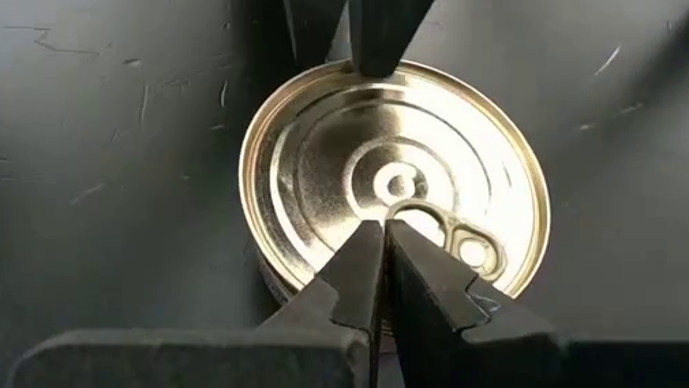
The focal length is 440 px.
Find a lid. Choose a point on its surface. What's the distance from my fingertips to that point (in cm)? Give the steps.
Where the fingertips would meet: pixel (384, 239), depth: about 11.0 cm
Lid: pixel (369, 149), depth: about 12.4 cm
Forward = object depth - fingertip depth = 12.4 - 11.0 = 1.4 cm
Right of the fingertips: about -0.3 cm
Down from the fingertips: about -2.2 cm
Total distance = sqrt(forward^2 + right^2 + down^2) = sqrt(1.4^2 + (-0.3)^2 + (-2.2)^2) = 2.6 cm
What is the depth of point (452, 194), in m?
0.120
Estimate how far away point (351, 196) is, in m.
0.117
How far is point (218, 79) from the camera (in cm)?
16.9
